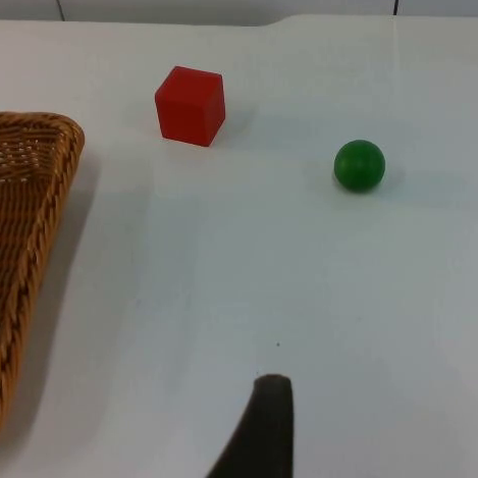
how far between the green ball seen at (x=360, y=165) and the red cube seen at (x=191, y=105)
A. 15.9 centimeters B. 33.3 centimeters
A
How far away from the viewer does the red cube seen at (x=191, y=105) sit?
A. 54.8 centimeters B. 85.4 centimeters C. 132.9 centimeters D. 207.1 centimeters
A
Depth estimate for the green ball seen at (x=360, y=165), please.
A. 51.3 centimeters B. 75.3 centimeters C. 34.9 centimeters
A
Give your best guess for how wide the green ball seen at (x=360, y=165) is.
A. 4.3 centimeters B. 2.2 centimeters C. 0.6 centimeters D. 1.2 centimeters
A
